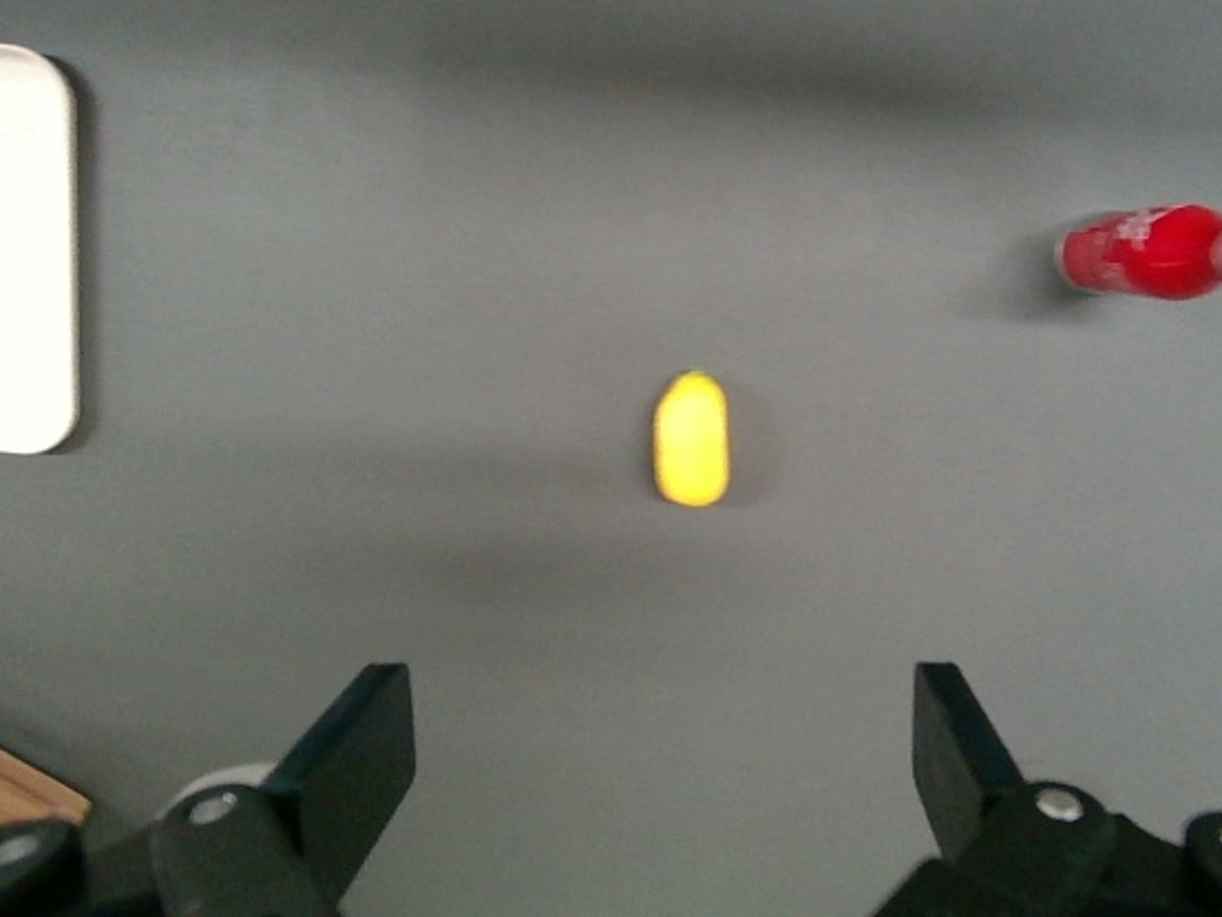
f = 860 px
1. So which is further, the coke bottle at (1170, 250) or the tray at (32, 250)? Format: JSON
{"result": "tray"}
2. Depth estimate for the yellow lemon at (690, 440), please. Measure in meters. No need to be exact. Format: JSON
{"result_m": 0.53}
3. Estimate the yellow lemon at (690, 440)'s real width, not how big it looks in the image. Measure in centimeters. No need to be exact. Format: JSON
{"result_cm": 5}
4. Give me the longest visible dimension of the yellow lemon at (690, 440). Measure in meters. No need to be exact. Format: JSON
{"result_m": 0.09}
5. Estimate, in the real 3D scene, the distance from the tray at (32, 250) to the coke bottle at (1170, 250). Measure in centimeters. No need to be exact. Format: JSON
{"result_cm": 70}
